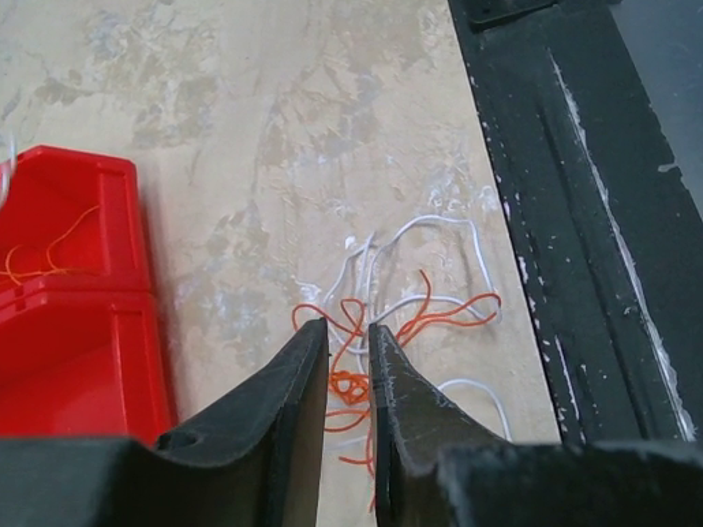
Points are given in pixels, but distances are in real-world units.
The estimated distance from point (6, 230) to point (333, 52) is 0.306 meters.
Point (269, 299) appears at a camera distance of 0.380 meters.
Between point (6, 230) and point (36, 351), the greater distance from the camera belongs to point (6, 230).
